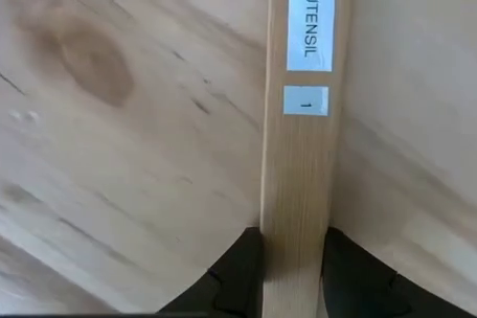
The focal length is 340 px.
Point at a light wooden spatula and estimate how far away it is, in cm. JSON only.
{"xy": [297, 188], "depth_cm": 8.2}
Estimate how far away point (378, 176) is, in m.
0.09
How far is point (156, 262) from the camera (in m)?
0.09
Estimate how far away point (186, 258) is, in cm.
8.6
